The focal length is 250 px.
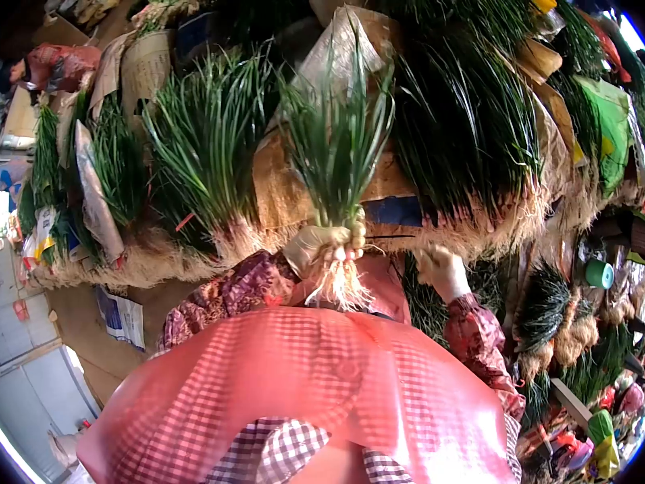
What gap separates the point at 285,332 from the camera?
0.231 meters

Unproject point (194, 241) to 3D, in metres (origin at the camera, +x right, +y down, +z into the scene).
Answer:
(-0.366, -0.001, 0.645)

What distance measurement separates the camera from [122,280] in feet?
2.827

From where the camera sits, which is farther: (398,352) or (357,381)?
(398,352)

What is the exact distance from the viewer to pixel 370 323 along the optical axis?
26.9 cm

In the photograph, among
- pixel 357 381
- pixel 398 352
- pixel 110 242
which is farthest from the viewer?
pixel 110 242

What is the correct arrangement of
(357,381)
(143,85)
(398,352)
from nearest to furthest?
(357,381), (398,352), (143,85)

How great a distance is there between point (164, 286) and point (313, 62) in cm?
165.7

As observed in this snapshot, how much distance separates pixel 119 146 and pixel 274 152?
24.40 inches

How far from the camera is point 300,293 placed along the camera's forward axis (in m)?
0.394

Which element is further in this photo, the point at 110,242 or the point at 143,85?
the point at 110,242

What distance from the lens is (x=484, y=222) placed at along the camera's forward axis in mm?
464

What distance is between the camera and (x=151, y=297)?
1529 millimetres

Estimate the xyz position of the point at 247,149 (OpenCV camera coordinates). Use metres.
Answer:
(-0.151, -0.185, 0.457)

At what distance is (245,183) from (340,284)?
290mm

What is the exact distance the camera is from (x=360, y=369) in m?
0.193

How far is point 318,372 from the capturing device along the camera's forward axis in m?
0.191

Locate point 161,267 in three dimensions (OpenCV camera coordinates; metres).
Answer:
(-0.631, 0.099, 0.822)

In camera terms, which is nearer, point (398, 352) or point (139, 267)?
point (398, 352)

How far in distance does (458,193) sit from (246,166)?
45.7cm

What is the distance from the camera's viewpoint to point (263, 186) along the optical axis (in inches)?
19.82

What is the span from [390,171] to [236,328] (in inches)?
17.36

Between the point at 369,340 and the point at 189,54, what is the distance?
0.847m
